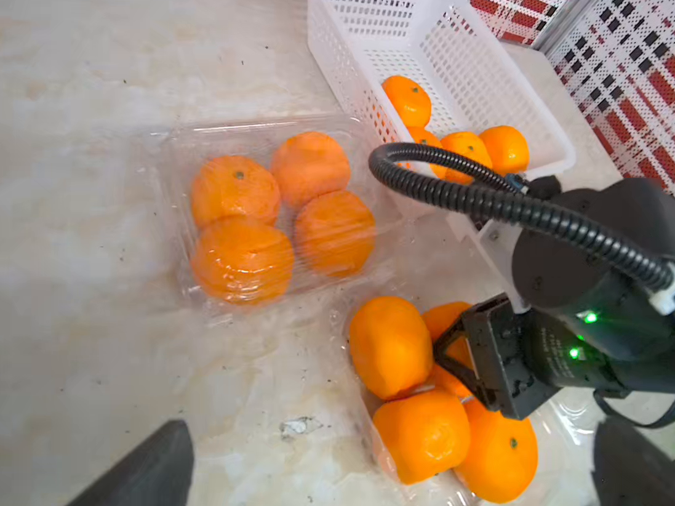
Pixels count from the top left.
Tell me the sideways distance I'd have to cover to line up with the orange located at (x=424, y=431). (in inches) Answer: Centering the tool tip on the orange located at (x=424, y=431) calls for a sideways translation of 0.9 in to the right.
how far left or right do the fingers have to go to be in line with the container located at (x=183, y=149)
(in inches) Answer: Taken left-right from the claw, the container located at (x=183, y=149) is located 7.8 in to the left.
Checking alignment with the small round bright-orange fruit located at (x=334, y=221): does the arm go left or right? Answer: The small round bright-orange fruit located at (x=334, y=221) lies to the gripper's left.
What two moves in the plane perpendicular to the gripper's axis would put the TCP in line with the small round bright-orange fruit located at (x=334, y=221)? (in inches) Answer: The sideways and vertical offset from the gripper's axis to the small round bright-orange fruit located at (x=334, y=221) is 2.0 in to the left and 3.4 in down.
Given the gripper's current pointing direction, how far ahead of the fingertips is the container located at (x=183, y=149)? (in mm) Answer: Measured along the approach axis, the fingertips are short of the container located at (x=183, y=149) by 315 mm.
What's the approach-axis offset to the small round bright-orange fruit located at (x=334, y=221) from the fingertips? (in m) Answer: Along the tool axis, the small round bright-orange fruit located at (x=334, y=221) sits beyond the tool tip by 0.258 m.
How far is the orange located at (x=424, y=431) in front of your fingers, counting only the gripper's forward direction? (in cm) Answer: The forward distance from the fingertips along the approach axis to the orange located at (x=424, y=431) is 13.0 cm.
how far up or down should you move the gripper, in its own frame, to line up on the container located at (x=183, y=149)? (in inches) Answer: In the tool frame, the vertical correction needed to align with the container located at (x=183, y=149) is 1.7 in down.
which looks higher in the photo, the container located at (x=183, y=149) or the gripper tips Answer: The container located at (x=183, y=149) is higher in the photo.
